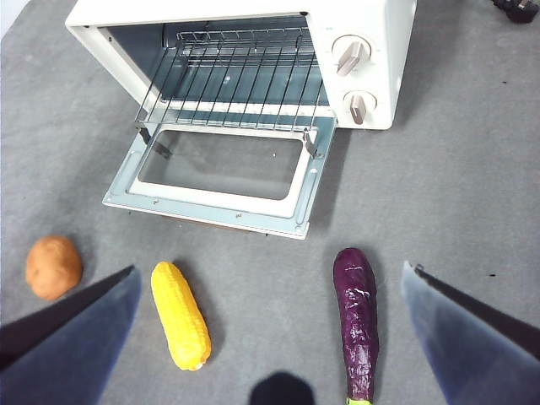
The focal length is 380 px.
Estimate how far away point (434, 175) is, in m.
0.442
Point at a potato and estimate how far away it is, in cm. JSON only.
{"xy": [54, 266], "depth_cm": 48.5}
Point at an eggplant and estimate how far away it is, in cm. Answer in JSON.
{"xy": [358, 321], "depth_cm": 36.6}
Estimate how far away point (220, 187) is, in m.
0.525
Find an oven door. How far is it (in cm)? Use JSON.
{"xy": [219, 173], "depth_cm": 53.6}
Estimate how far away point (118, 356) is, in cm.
8.5
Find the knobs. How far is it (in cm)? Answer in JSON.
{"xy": [351, 56], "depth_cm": 34.9}
